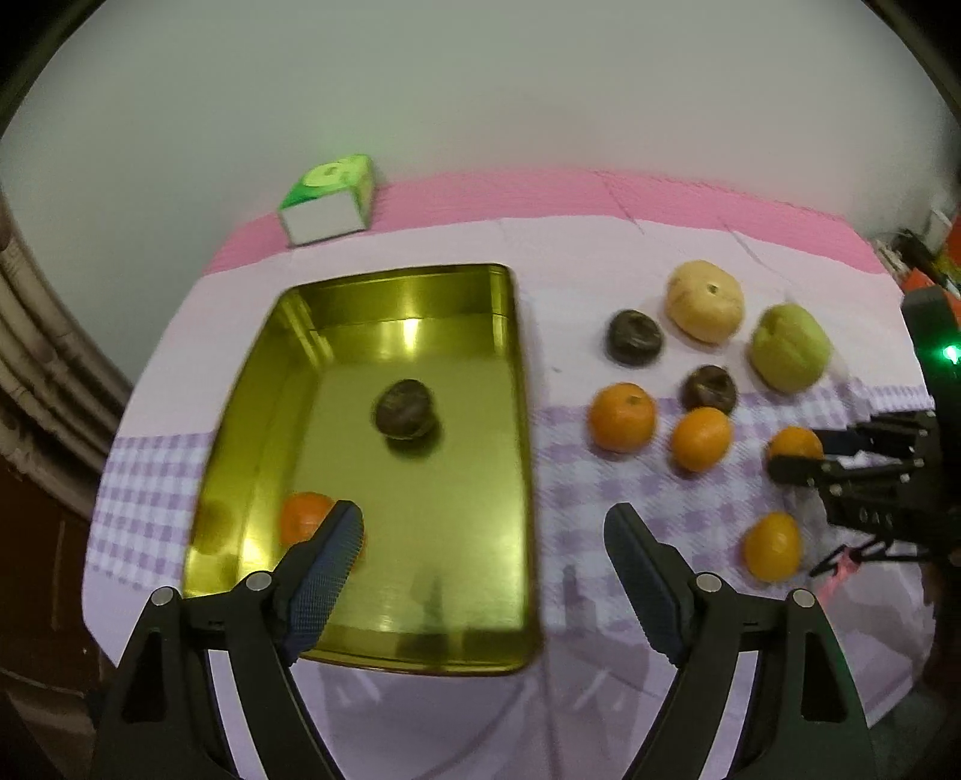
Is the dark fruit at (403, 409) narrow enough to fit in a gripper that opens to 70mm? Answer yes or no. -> yes
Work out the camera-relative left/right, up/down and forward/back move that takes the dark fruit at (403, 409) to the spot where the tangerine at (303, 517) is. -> 45mm left, 54mm down, 42mm back
